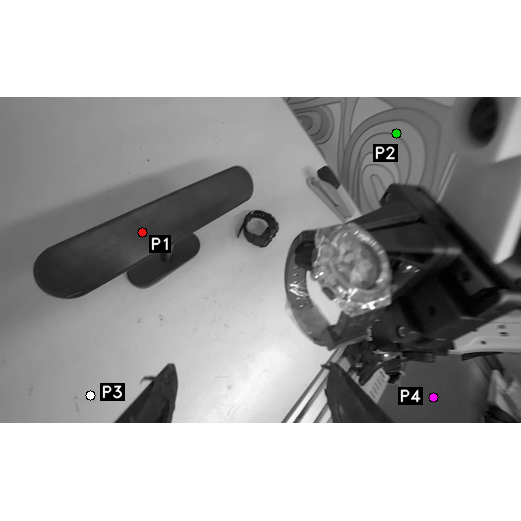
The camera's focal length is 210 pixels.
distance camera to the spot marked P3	26.0cm
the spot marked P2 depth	55.8cm
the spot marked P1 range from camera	20.3cm
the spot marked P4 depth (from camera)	52.3cm
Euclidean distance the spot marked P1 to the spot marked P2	65.5cm
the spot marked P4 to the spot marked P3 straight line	70.3cm
